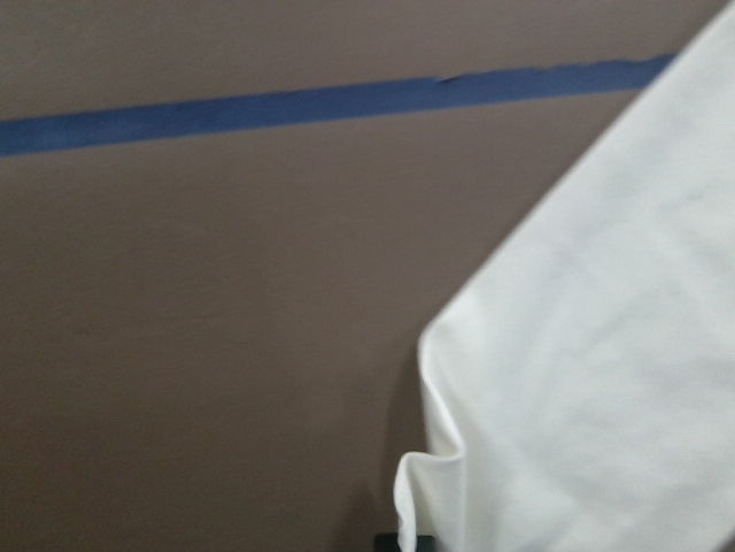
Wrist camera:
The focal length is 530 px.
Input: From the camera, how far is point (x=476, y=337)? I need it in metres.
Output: 0.170
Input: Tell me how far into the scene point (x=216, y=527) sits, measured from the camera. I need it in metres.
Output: 0.164
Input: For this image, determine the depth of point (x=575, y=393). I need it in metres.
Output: 0.173
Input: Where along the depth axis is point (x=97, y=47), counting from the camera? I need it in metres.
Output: 0.154
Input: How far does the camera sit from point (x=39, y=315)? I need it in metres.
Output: 0.156
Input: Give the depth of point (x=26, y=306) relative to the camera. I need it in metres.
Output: 0.155
